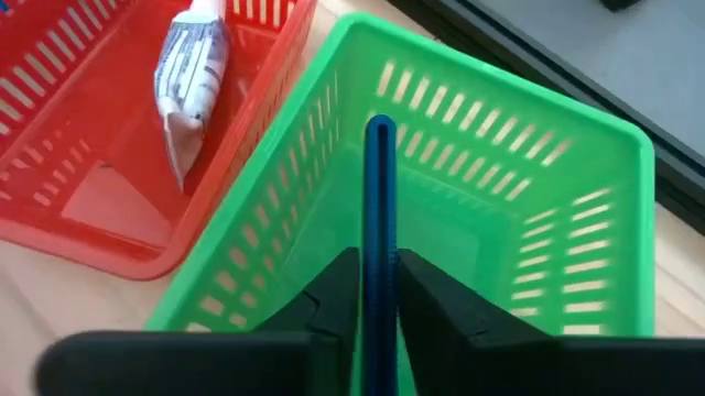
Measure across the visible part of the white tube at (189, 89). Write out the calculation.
True size ≈ 2.4 cm
Opposite edges: (154, 79), (216, 97)
Size in pixels = √((216 - 154)² + (97 - 79)²) = 65 px
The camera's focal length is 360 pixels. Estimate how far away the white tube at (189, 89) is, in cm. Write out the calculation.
Depth = focal length · true size / size in pixels = 360 · 2.4 / 65 = 13.3 cm
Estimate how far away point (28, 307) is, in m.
0.122
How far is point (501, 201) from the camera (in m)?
0.154
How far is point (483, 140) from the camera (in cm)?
13.9
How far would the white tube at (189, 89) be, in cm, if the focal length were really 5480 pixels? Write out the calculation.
Depth = focal length · true size / size in pixels = 5480 · 2.4 / 65 = 202.3 cm
